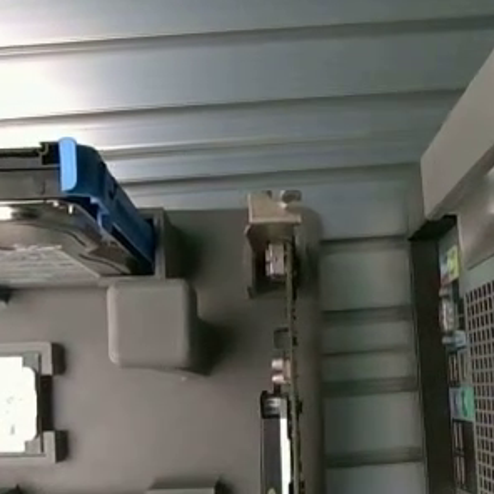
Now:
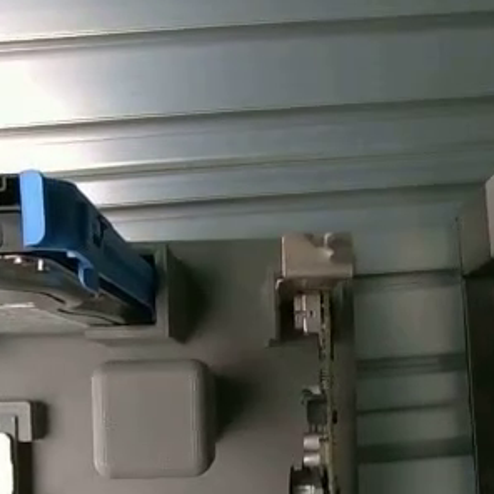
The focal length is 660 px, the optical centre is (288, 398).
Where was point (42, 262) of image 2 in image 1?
[72, 207]
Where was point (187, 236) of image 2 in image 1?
[182, 206]
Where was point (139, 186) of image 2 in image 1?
[141, 165]
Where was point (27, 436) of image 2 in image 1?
[48, 370]
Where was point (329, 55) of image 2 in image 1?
[300, 56]
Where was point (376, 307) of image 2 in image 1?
[340, 267]
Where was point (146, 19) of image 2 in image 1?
[147, 26]
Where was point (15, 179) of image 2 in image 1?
[55, 144]
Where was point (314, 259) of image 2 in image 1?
[273, 210]
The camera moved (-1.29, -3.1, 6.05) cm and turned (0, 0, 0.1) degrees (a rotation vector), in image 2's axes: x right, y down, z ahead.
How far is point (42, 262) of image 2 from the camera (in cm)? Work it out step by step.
Match in image 1: (72, 207)
Lens distortion: small
With the camera's turn undone = (72, 207) rotated by (0, 0, -0.1) degrees = (72, 207)
Disparity in y = 207 - 262 = -55 px
Pixels from centre = 207 - 398 = -191 px
Depth = (focal length · move down - pixels from centre · move ahead) / disparity = (660 · (-3.1) - (-191) · 6.05) / (-55) = (-2046 - (-1155.55)) / (-55) = -890.45 / (-55) = 16.2 cm
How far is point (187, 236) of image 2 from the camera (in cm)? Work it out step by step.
Match in image 1: (182, 206)
Lens distortion: small
With the camera's turn undone = (182, 206) rotated by (0, 0, -0.1) degrees = (182, 206)
Disparity in y = 206 - 236 = -30 px
Pixels from centre = 206 - 398 = -192 px
Depth = (focal length · move down - pixels from centre · move ahead) / disparity = (660 · (-3.1) - (-192) · 6.05) / (-30) = (-2046 - (-1161.6)) / (-30) = -884.4 / (-30) = 29.5 cm
